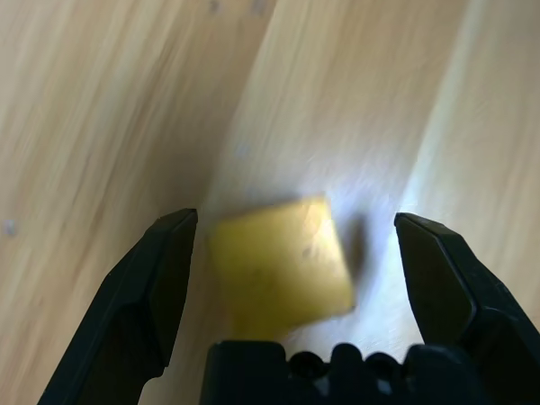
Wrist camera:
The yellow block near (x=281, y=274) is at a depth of 0.110 meters.
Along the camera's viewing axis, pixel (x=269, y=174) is 0.149 meters out.
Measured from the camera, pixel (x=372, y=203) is 0.148 meters away.
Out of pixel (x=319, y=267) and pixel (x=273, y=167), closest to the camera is pixel (x=319, y=267).
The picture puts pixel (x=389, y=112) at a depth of 0.153 meters.
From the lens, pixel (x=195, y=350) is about 0.144 meters away.
